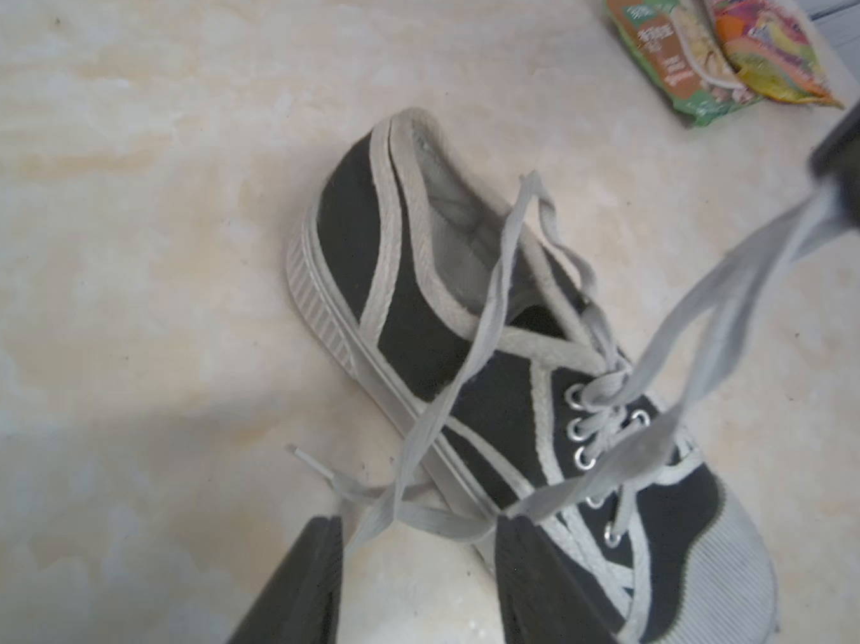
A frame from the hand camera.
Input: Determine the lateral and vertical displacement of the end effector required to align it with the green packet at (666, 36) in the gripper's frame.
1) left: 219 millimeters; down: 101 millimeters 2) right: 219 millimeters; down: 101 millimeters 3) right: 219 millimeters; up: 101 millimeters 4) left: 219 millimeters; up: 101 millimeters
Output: 3) right: 219 millimeters; up: 101 millimeters
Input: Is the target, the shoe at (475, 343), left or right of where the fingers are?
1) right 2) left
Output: 1) right
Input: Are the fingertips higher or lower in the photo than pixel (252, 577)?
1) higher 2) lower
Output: 1) higher
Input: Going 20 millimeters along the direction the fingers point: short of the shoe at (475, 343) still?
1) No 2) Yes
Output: 2) Yes
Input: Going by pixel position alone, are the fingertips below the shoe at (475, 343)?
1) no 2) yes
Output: 2) yes
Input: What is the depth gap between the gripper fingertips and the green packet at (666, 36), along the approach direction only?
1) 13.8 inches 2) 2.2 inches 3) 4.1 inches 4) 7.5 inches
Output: 1) 13.8 inches
